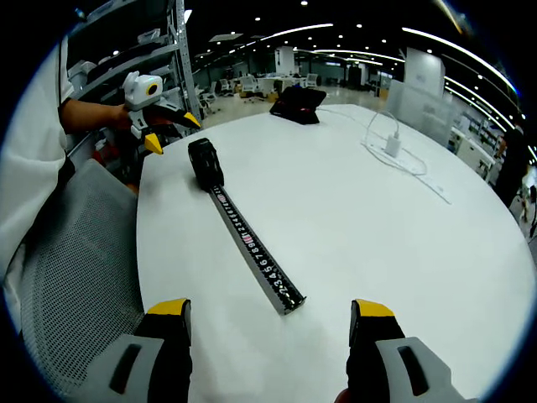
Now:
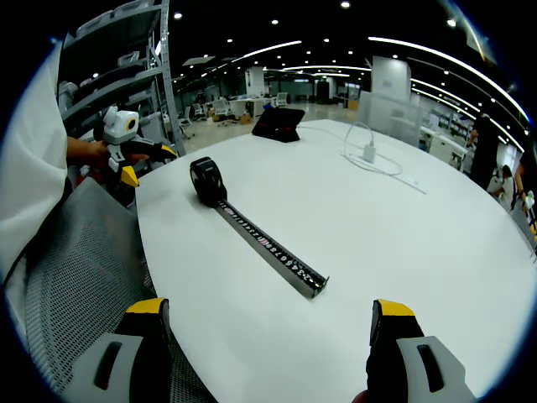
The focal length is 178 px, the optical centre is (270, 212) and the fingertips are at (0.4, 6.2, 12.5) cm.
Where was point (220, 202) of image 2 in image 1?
[215, 187]
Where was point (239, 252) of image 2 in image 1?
[221, 246]
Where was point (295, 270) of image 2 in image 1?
[273, 279]
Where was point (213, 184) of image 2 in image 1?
[207, 168]
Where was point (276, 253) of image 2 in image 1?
[257, 256]
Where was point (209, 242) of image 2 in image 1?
[195, 231]
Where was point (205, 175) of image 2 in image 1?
[202, 157]
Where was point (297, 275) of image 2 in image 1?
[272, 286]
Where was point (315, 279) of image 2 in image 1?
[292, 295]
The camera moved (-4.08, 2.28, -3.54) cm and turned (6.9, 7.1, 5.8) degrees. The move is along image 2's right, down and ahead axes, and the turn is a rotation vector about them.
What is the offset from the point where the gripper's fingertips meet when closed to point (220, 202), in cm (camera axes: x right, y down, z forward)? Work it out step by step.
In image 1: (215, 187)
Lens distortion: small
Corrected for the turn = (215, 187) rotated by (-6.9, -7.1, -5.8) degrees = (189, 215)
Shift in x = 189 - 220 = -31 px
Pixels from centre = 189 - 270 = -81 px
Depth = (focal length * move right - pixels from centre * move ahead) / shift = (178 * (-4.08) - (-81) * (-3.54)) / (-31) = (-726.24 - 286.74) / (-31) = -1012.98 / (-31) = 32.7 cm
Right of the camera ≈ -9.5 cm
Down from the camera ≈ -1.9 cm
From the fingertips = (right, down, depth) - fingertips = (-9.5, -1.9, 32.7) - (0.4, 6.2, 12.5) = (-9.9, -8.1, 20.2) cm
Is that point where the fingertips would close? no
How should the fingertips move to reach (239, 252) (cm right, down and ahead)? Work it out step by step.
In image 1: (221, 246)
Lens distortion: small
Corrected for the turn = (221, 246) rotated by (-6.9, -7.1, -5.8) degrees = (199, 277)
Shift in x = 199 - 239 = -40 px
Pixels from centre = 199 - 270 = -71 px
Depth = (focal length * move right - pixels from centre * move ahead) / shift = (178 * (-4.08) - (-71) * (-3.54)) / (-40) = (-726.24 - 251.34) / (-40) = -977.58 / (-40) = 24.4 cm
Right of the camera ≈ -4.4 cm
Down from the camera ≈ 5.6 cm
From the fingertips = (right, down, depth) - fingertips = (-4.4, 5.6, 24.4) - (0.4, 6.2, 12.5) = (-4.8, -0.6, 11.9) cm
Is that point where the fingertips would close? no
